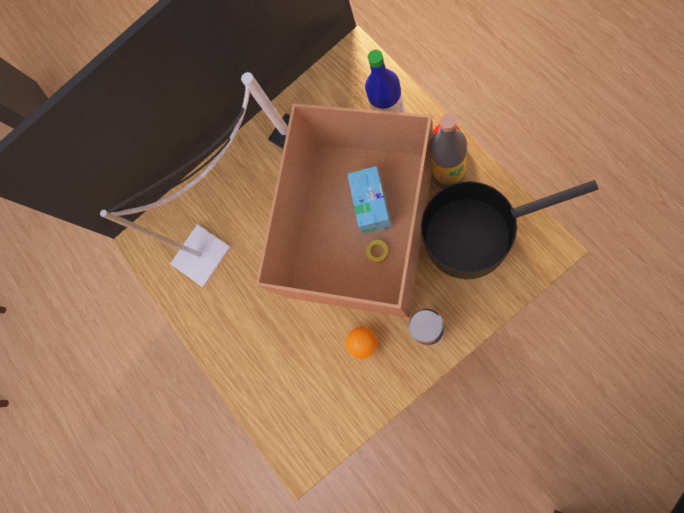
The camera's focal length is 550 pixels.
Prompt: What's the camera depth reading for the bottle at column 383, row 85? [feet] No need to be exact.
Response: The camera is 4 feet from the bottle at column 383, row 85.

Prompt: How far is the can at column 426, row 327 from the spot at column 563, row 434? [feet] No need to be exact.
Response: Roughly 3 feet in a straight line.

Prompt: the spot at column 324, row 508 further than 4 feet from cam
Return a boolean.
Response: true

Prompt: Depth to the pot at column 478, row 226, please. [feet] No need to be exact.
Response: Roughly 4 feet.

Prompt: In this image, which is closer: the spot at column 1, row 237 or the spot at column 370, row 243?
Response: That's the spot at column 370, row 243.

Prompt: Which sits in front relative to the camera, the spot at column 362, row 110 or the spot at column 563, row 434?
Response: The spot at column 362, row 110 is nearer.

